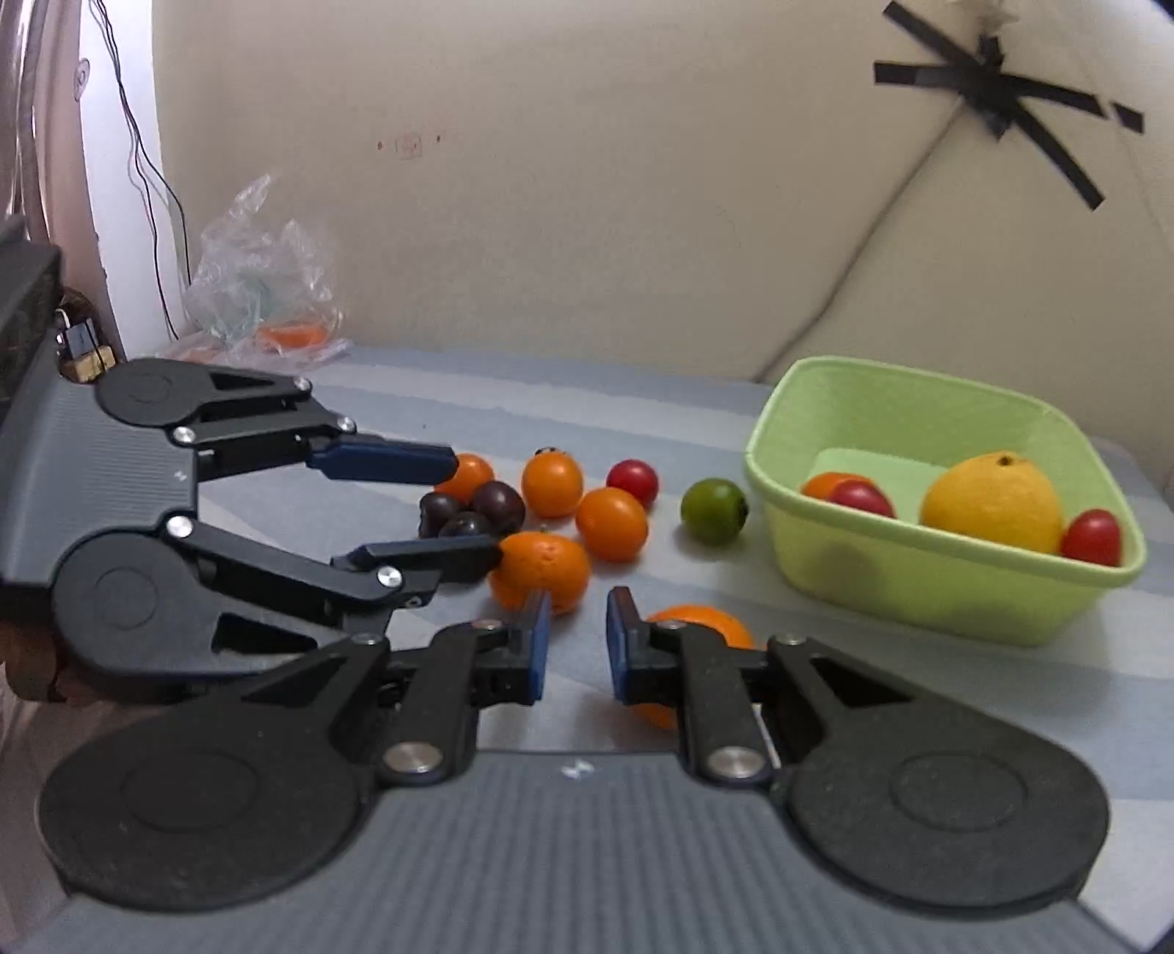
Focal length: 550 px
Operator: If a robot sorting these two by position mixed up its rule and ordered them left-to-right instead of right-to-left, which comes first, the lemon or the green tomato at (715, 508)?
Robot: the green tomato
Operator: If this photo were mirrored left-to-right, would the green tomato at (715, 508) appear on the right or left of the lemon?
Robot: right
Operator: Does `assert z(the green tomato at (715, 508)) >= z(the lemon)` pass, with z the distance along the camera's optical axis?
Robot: yes
